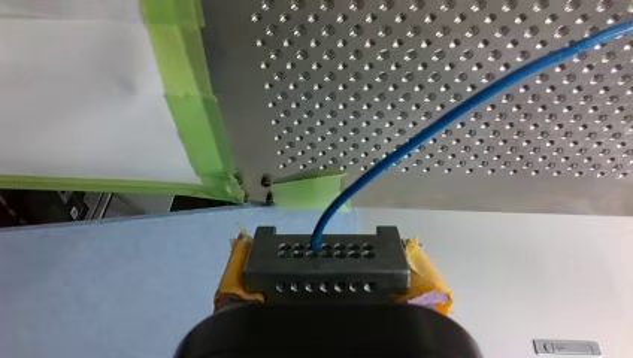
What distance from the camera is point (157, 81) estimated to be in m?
0.370

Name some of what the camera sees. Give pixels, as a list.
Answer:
- cable (462, 109)

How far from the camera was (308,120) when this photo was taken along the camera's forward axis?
39.2cm

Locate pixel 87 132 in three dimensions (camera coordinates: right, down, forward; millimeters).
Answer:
(-221, -57, 431)

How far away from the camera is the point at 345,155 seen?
427mm

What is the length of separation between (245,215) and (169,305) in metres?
0.184

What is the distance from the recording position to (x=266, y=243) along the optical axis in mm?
120

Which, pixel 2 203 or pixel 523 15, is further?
pixel 2 203

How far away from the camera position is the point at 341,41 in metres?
0.331

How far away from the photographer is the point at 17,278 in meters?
0.530

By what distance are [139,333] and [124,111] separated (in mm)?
352

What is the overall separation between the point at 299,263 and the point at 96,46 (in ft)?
1.052

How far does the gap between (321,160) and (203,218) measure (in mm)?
157

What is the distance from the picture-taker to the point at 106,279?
21.42 inches

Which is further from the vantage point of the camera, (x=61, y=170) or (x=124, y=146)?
(x=61, y=170)

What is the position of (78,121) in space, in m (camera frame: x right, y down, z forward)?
(-0.224, -0.065, 0.422)

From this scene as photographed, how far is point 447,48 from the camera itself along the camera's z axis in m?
0.326

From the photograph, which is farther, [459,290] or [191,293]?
[459,290]
